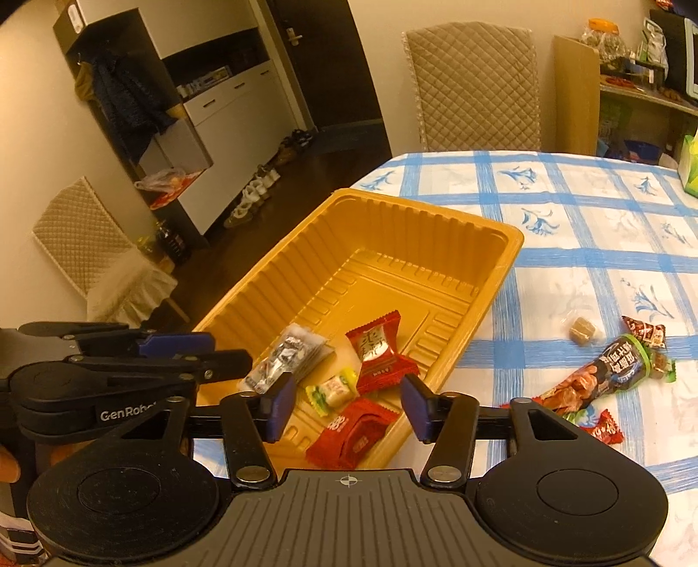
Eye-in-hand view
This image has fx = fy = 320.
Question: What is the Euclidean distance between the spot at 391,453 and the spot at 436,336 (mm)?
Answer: around 135 millimeters

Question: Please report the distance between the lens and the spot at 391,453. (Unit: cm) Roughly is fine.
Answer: around 17 centimeters

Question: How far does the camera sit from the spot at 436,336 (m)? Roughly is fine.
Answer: around 0.28 meters

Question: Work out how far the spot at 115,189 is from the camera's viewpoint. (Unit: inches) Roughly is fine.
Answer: around 60 inches

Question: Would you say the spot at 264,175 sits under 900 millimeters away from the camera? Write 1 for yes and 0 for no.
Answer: 0

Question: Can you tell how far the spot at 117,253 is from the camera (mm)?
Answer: around 1419 millimeters

